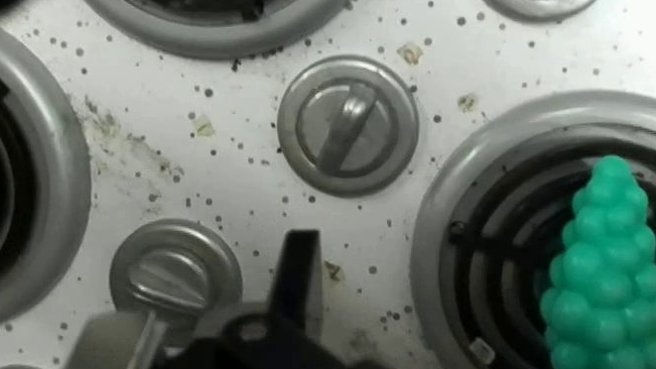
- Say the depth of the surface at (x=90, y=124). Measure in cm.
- 29.7 cm
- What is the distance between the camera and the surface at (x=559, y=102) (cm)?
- 26.1 cm
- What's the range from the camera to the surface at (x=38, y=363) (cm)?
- 32.2 cm
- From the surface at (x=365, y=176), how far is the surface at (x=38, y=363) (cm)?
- 16.4 cm
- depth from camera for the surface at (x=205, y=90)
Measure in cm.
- 28.7 cm
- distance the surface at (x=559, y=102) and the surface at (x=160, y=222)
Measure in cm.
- 16.2 cm
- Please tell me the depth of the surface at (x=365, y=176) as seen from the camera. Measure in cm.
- 27.6 cm
